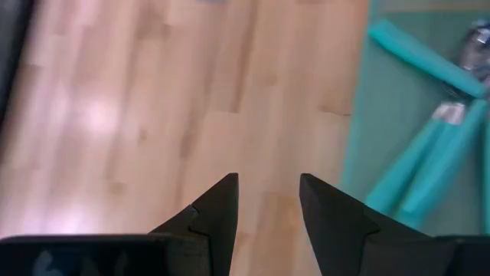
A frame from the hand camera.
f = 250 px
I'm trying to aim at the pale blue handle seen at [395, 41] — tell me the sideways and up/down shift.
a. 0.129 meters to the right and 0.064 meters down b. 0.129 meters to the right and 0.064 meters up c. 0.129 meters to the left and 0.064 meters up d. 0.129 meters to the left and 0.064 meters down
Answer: b
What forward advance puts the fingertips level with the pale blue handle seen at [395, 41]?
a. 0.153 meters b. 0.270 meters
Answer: a
